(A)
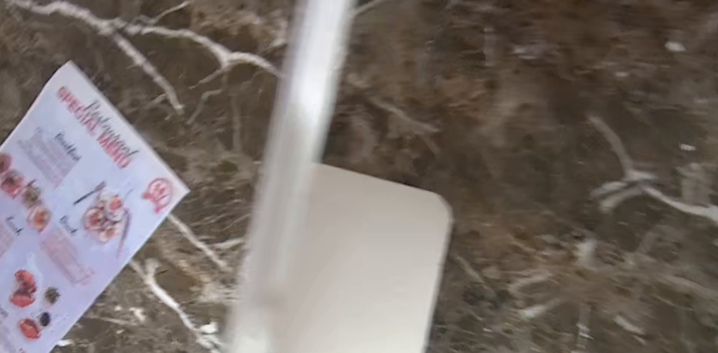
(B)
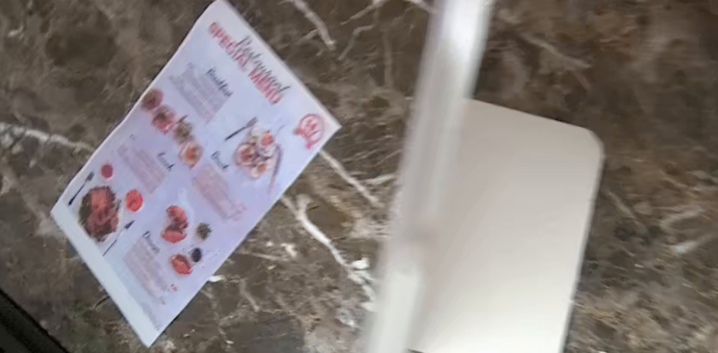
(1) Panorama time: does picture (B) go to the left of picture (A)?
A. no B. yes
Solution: B
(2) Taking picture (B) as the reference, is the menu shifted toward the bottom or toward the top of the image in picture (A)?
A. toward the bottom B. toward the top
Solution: A
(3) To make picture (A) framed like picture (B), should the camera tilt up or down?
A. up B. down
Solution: B
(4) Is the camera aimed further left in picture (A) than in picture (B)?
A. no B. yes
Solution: A
